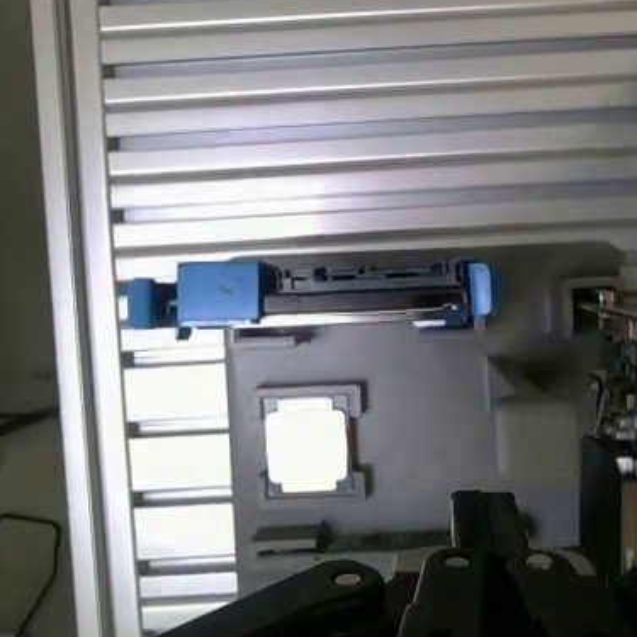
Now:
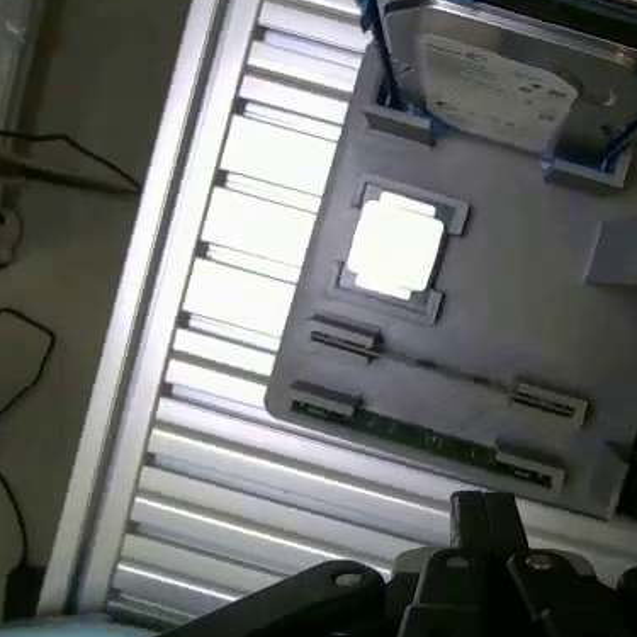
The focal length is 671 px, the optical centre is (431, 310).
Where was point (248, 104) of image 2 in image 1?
[134, 354]
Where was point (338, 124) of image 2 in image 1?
[220, 345]
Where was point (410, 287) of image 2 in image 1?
[334, 479]
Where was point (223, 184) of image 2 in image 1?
[136, 433]
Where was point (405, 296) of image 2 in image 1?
[331, 487]
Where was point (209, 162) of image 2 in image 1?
[117, 423]
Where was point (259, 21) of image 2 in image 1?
[116, 277]
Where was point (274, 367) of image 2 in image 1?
[238, 585]
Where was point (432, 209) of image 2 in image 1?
[328, 402]
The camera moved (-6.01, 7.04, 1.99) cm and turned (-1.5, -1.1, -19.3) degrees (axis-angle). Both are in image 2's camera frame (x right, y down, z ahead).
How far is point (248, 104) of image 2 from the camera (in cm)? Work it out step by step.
Match in image 1: (134, 354)
Lens distortion: small
Without the rotation = (134, 354) rotated by (1.5, 1.1, 19.3) degrees = (154, 239)
Parallax in y = 239 - 104 = 135 px
Pixels from centre = 239 - 310 = -71 px
Depth = (focal length * move down - pixels from centre * move ahead) / parallax = (671 * 7.04 - (-71) * 1.99) / 135 = (4723.84 - (-141.29)) / 135 = 4865.13 / 135 = 36.0 cm
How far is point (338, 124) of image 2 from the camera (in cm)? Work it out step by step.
Match in image 1: (220, 345)
Lens distortion: small
Without the rotation = (220, 345) rotated by (1.5, 1.1, 19.3) degrees = (237, 258)
Parallax in y = 258 - 124 = 134 px
Pixels from centre = 258 - 310 = -52 px
Depth = (focal length * move down - pixels from centre * move ahead) / parallax = (671 * 7.04 - (-52) * 1.99) / 134 = (4723.84 - (-103.48)) / 134 = 4827.32 / 134 = 36.0 cm
